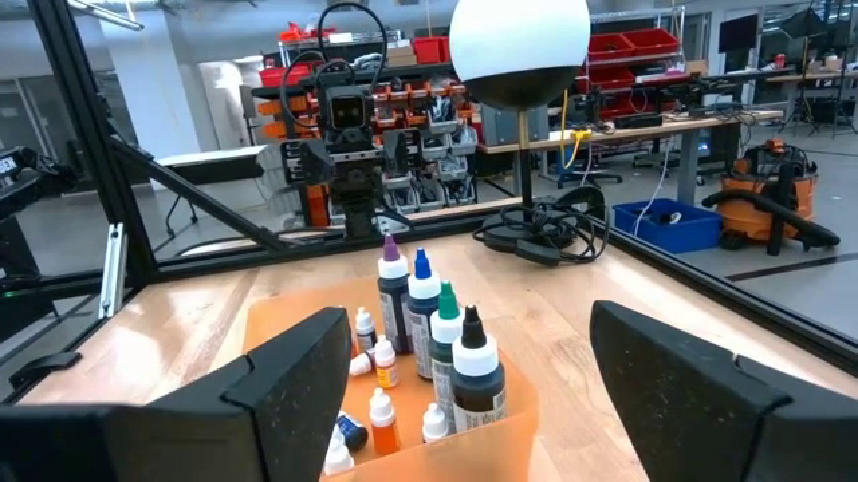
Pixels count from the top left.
In the eye-in-hand camera, how far vertically is the white cap at pixel (382, 415) from the gripper's approach line?
Options: down: 15.8 cm | up: 15.8 cm
Answer: down: 15.8 cm
In the direction the gripper is pointing, how far off is the blue bottle at pixel (424, 281)?
Options: 15.3 cm | 10.2 cm | 23.0 cm | 6.8 cm
Answer: 23.0 cm
left or right for the white cap at pixel (382, 415)
Options: right | left
Answer: left
How far does the blue bottle at pixel (424, 281) sit to either side of the jaws in centimeters?
Answer: Left: 1.6 cm.
Along the tool's pointing axis, how far past the tip is the white cap at pixel (382, 415)?
Options: 24.4 cm | 13.9 cm
Answer: 13.9 cm
